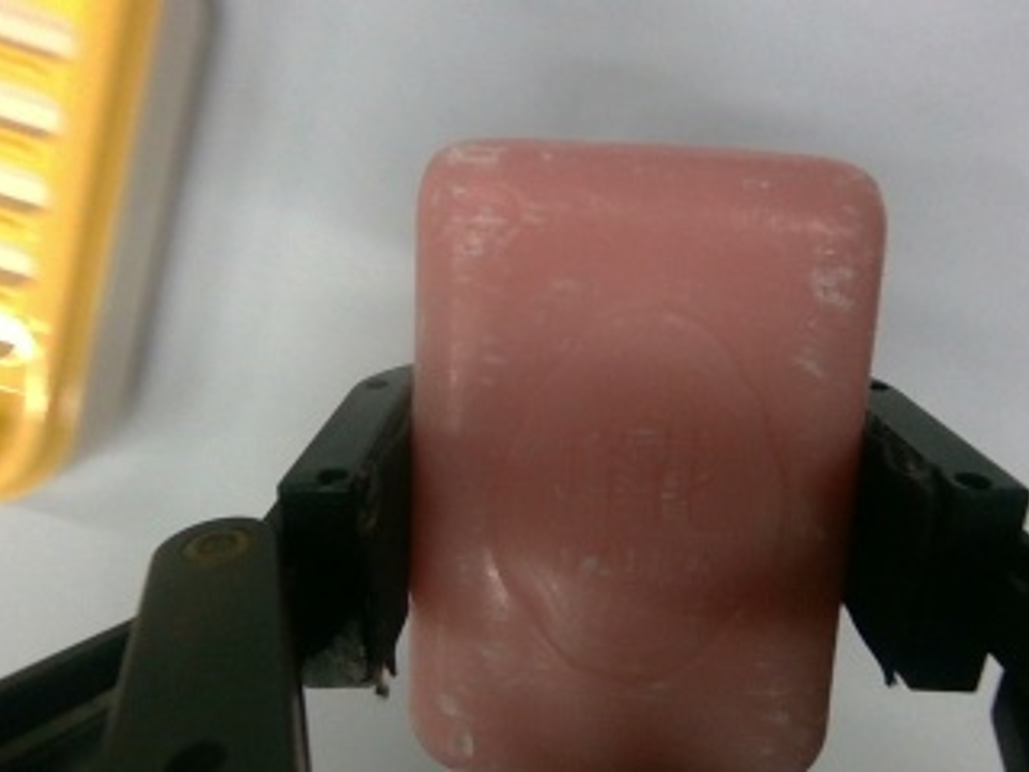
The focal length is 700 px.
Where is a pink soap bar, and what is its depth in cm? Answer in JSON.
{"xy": [647, 278], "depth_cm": 6.5}
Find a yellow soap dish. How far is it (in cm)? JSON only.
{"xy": [27, 91], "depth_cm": 15.5}
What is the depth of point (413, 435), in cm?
7.4
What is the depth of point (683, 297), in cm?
6.6
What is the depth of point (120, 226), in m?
0.154
